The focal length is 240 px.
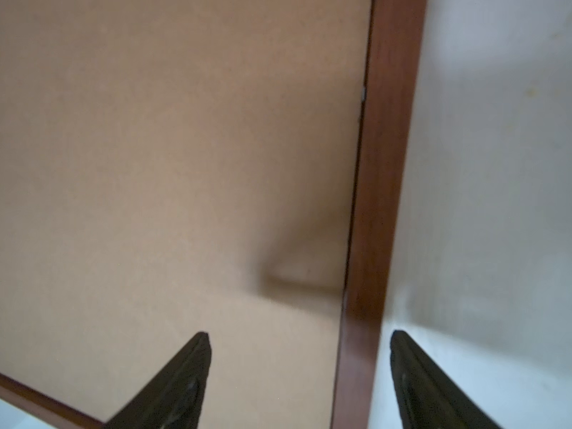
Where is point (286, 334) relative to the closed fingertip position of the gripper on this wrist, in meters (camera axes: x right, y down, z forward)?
(-0.004, 0.008, 0.027)

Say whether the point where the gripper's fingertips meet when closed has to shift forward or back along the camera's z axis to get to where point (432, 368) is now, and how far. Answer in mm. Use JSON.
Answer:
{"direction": "back", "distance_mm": 22}

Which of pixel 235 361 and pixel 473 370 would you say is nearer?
pixel 473 370

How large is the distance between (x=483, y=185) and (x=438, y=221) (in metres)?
0.020

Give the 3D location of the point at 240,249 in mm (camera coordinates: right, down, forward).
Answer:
(-22, 16, 119)

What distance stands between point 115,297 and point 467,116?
0.198m

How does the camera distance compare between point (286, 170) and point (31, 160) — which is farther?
point (31, 160)

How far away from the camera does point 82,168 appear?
0.447 ft

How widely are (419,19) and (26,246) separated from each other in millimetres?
246

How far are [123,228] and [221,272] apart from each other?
0.060m

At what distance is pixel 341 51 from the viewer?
8.4cm

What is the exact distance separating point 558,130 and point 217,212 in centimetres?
13.3

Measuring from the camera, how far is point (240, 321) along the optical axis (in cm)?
12.9

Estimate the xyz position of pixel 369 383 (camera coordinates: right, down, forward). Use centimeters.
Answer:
(3.9, 7.3, 11.0)

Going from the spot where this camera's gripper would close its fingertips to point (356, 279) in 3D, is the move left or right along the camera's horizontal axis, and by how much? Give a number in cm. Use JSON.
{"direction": "right", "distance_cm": 2.6}

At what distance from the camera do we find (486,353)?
0.320ft

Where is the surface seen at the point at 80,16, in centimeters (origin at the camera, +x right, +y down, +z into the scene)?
(-9.5, -8.6, 11.5)

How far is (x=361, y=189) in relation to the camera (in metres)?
0.093

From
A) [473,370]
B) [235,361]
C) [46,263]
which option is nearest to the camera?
[473,370]

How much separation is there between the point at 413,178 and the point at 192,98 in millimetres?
97

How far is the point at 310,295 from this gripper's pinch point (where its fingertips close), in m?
0.024

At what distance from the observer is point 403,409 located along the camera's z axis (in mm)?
86

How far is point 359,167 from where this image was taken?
0.300ft

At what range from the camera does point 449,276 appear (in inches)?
3.76

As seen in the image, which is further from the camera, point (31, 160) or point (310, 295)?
point (31, 160)

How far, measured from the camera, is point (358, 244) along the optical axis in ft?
0.324

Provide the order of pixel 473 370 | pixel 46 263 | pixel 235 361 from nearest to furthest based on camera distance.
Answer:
pixel 473 370 < pixel 235 361 < pixel 46 263
